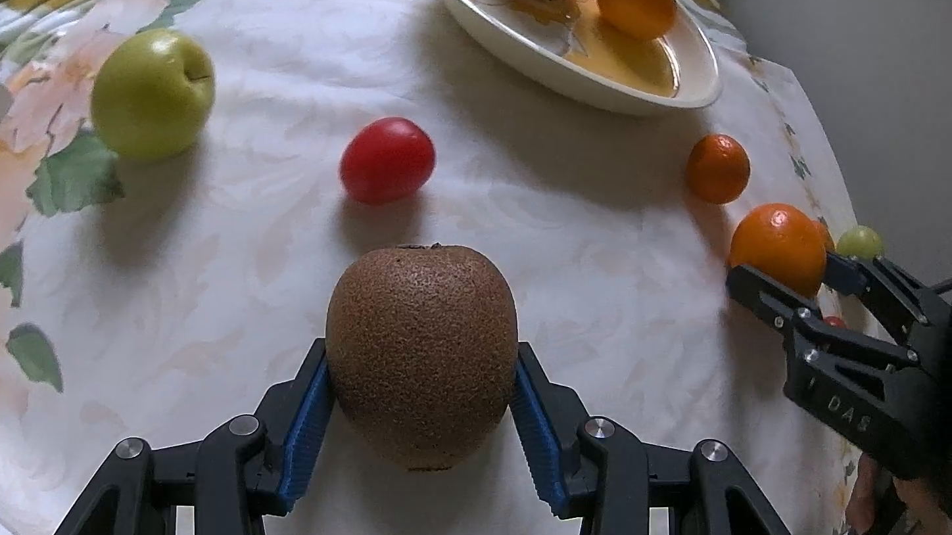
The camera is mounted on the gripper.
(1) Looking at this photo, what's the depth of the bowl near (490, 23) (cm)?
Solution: about 15.7 cm
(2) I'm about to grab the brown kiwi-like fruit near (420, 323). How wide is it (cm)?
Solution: about 4.9 cm
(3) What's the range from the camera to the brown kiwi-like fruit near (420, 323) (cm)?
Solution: about 9.3 cm
